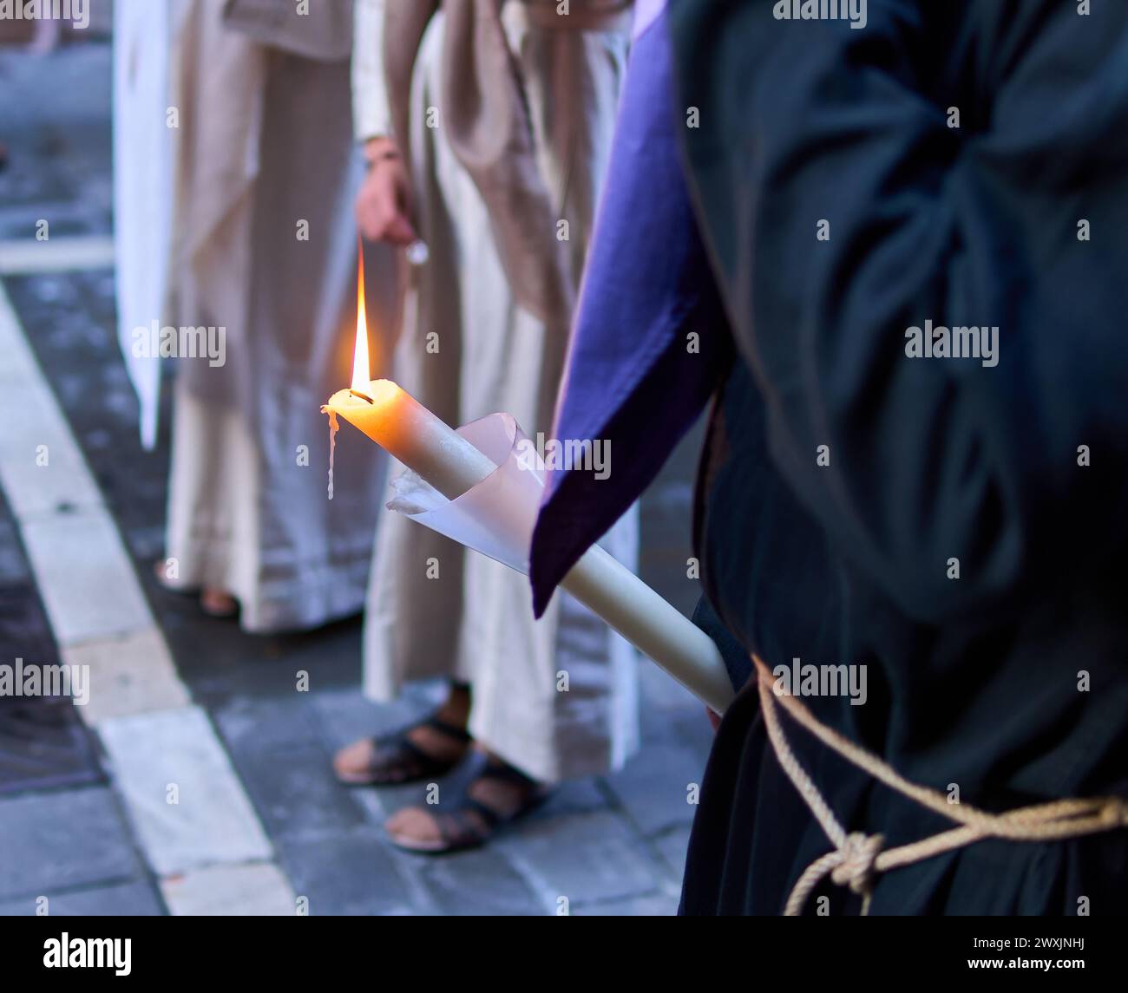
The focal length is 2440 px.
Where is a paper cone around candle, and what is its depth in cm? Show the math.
Position in the image: (488, 500)
Edge pixels: (432, 530), (540, 459)
Apparent size = √((540 - 432)² + (530 - 459)²) = 129 px
True size ≈ 9.5 cm
Depth = focal length × true size / apparent size = 2440 × 9.5 / 129 = 179.7 cm
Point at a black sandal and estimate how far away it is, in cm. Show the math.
Position in the image: (475, 815)
Edge pixels: (404, 850), (540, 782)
Apparent size = √((540 - 404)² + (850 - 782)²) = 152 px
True size ≈ 21.8 cm
Depth = focal length × true size / apparent size = 2440 × 21.8 / 152 = 349.9 cm
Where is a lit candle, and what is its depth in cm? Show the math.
Position in the image: (582, 578)
Edge pixels: (356, 382), (731, 693)
Apparent size = √((731 - 356)² + (693 - 382)²) = 487 px
True size ≈ 36.7 cm
Depth = focal length × true size / apparent size = 2440 × 36.7 / 487 = 183.9 cm
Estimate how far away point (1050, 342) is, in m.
1.569
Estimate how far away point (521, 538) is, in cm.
180.6
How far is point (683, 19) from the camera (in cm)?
164.2
